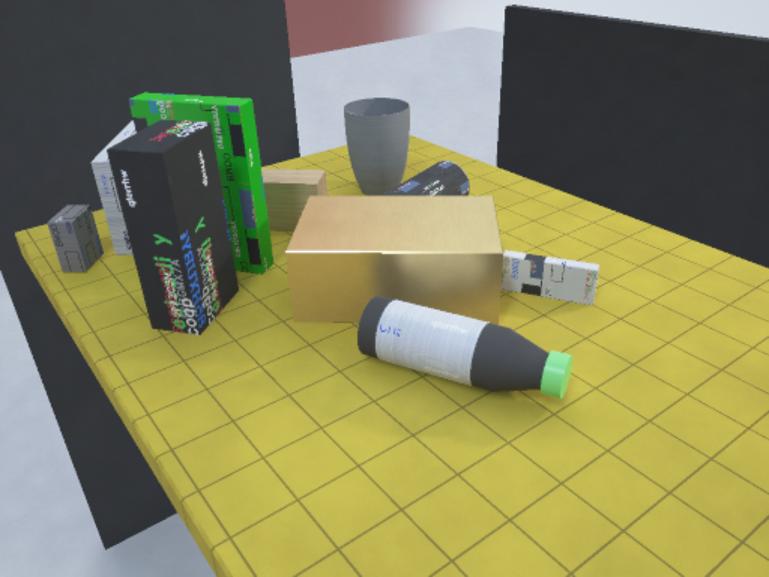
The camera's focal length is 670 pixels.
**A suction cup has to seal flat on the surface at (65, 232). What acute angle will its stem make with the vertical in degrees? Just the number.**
89

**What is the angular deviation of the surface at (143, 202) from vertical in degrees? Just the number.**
0

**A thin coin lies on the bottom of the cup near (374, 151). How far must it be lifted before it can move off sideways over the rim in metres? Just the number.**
0.096

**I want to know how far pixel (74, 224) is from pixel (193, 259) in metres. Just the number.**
0.175

